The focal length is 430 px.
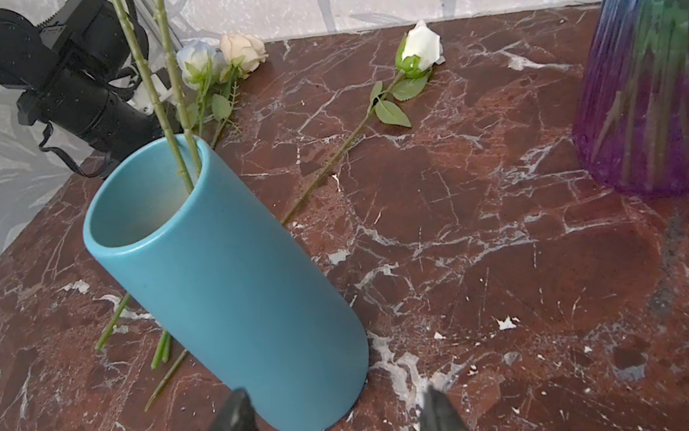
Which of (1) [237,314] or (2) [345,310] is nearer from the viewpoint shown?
(1) [237,314]

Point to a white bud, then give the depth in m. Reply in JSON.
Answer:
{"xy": [421, 43], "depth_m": 0.505}

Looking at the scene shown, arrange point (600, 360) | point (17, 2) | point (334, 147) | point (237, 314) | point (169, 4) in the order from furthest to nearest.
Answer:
point (169, 4) → point (17, 2) → point (334, 147) → point (600, 360) → point (237, 314)

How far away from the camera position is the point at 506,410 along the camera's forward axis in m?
0.306

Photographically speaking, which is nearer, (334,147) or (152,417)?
(152,417)

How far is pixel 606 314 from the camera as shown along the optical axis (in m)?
0.317

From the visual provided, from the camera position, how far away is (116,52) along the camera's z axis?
0.425 m

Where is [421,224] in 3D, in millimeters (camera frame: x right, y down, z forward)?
(70, 6, 412)

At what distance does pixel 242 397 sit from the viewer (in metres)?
0.094

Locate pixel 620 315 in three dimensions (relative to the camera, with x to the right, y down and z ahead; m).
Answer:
(0.189, 0.062, 0.314)

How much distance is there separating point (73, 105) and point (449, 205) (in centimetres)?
37.5

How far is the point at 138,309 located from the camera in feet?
1.564

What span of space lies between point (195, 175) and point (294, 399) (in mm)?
154

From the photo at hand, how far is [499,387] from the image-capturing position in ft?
1.032

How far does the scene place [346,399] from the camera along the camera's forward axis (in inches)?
12.83

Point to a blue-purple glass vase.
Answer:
[663,40]

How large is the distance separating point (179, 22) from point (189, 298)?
2.662 ft

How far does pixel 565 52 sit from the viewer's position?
0.475 m

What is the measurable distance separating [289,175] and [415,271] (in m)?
0.204

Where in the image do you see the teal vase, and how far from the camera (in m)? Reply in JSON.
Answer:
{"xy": [237, 293], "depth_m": 0.222}
